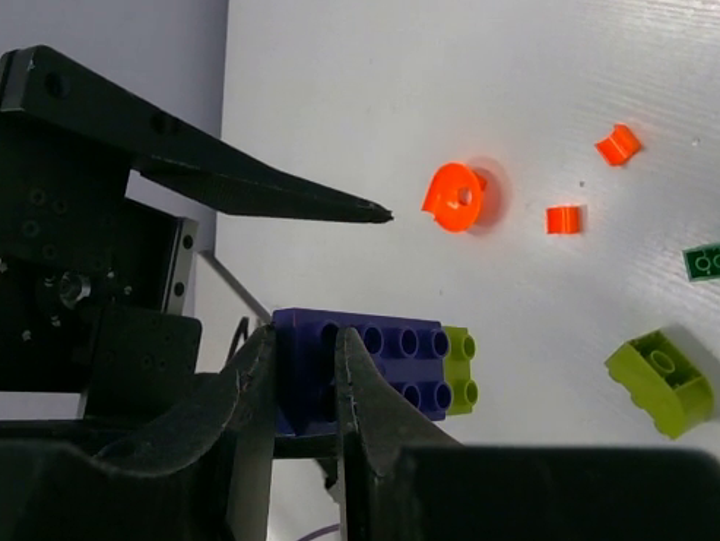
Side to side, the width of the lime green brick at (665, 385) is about 4.9 cm.
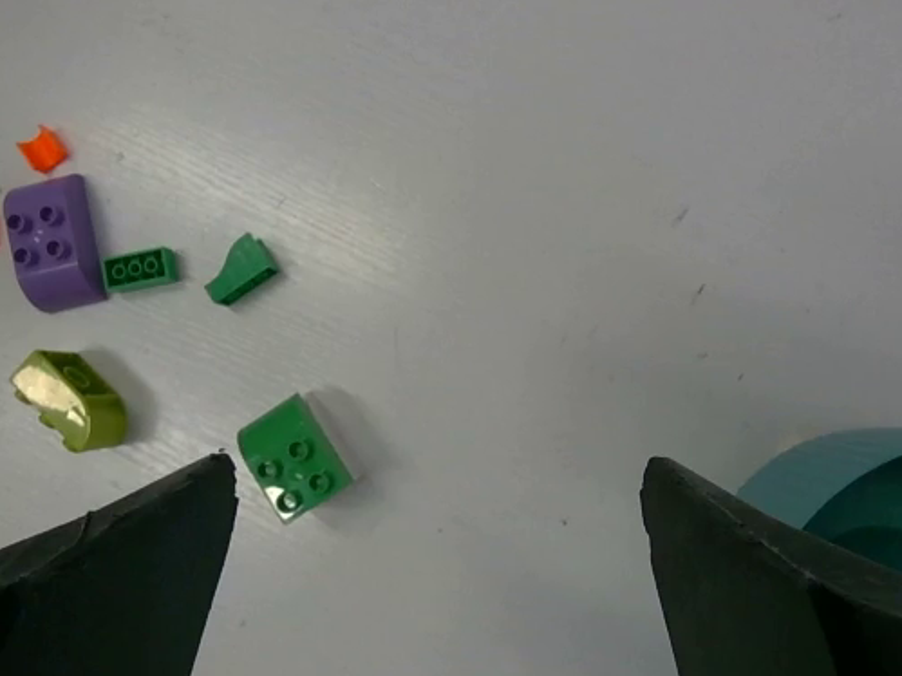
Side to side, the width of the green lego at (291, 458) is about 3.5 cm.
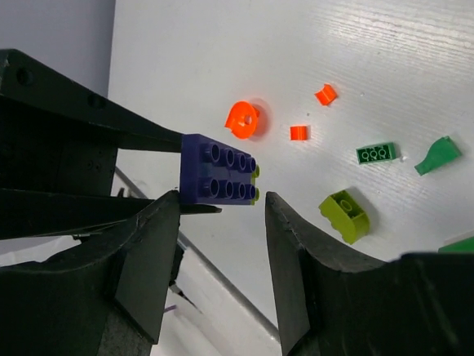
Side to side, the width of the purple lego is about 3.0 cm.
